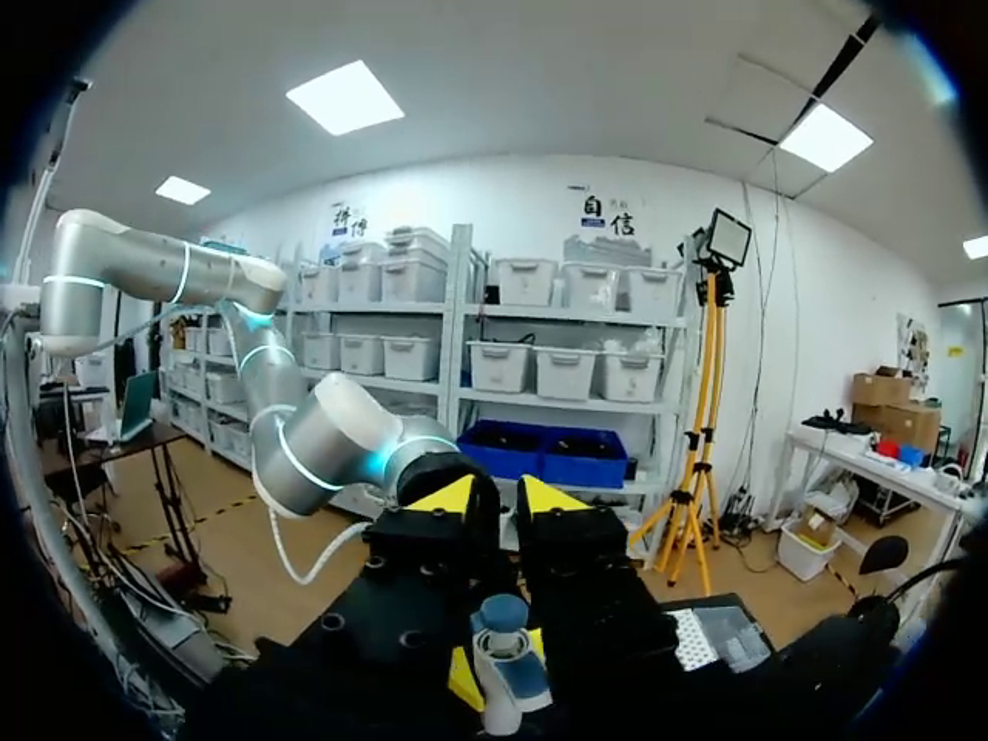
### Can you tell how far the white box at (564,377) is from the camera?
It's 144.2 centimeters away.

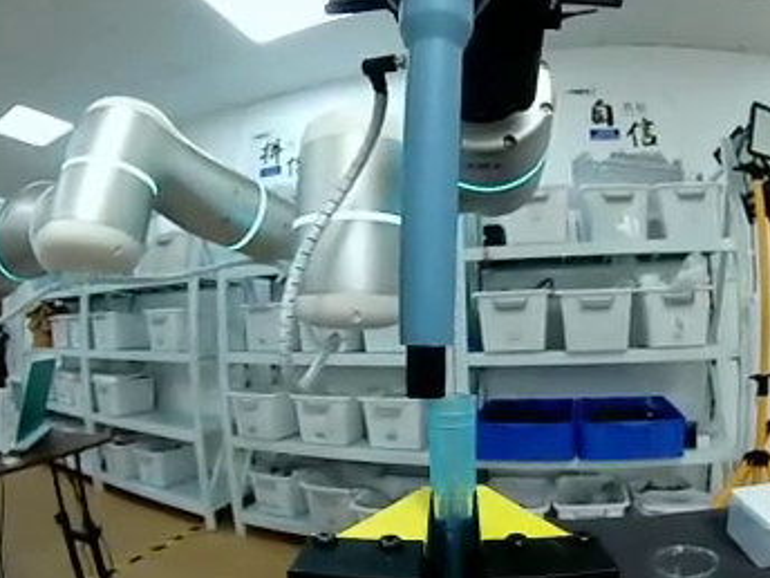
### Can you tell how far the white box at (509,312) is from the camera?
It's 178.3 centimeters away.

